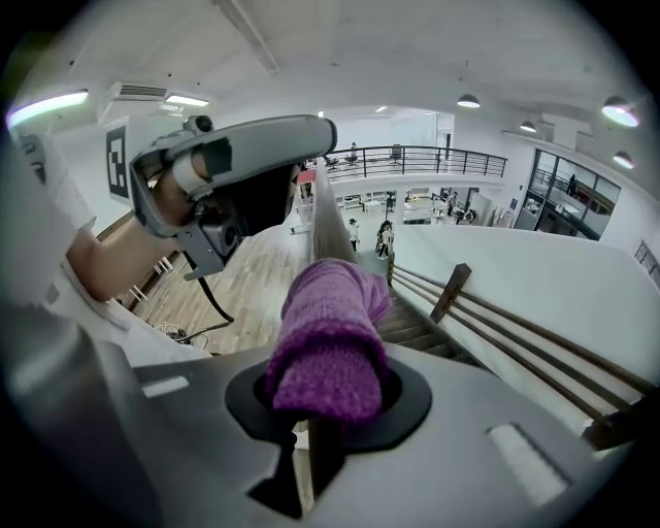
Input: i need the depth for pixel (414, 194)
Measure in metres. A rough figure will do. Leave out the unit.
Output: 8.39
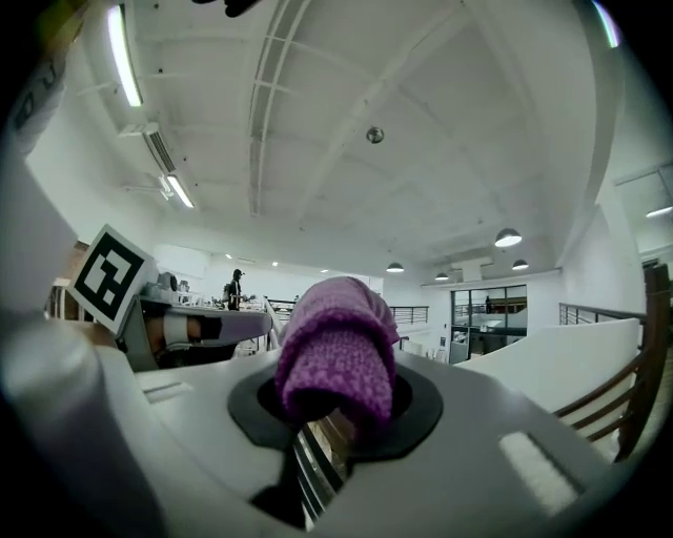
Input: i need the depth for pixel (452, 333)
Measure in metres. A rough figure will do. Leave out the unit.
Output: 6.09
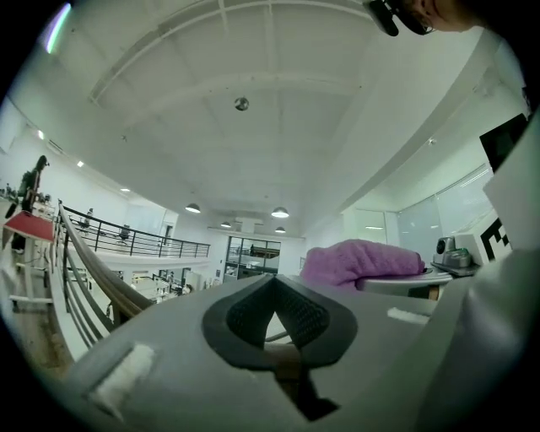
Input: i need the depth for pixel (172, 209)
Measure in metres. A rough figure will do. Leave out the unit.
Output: 4.51
